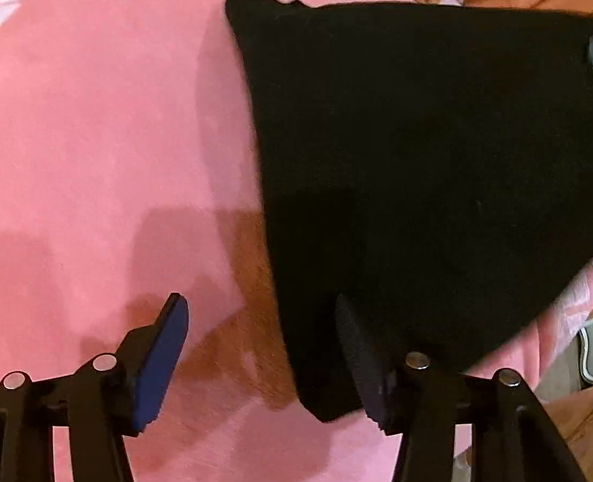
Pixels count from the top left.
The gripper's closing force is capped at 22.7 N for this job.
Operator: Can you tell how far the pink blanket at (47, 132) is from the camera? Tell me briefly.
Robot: The z-distance from the camera to the pink blanket at (47, 132) is 12.8 cm.
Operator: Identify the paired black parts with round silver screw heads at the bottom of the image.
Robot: They are the fingers of the gripper.
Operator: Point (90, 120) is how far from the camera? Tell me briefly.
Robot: Seen from the camera, point (90, 120) lies at a depth of 14.0 cm.
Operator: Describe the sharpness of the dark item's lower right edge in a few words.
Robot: Soft and slightly blurred.
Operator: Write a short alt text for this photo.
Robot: A robot gripper's two black fingers reach toward a piece of black fabric above a pink cloth surface.
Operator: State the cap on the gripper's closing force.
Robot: The closing force is capped at 22.7 N.
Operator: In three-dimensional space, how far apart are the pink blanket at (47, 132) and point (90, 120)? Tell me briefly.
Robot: The distance from the pink blanket at (47, 132) to point (90, 120) is 2.5 cm.
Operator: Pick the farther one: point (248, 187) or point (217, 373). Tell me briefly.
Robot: For point (248, 187) versus point (217, 373), the deeper object is point (248, 187).
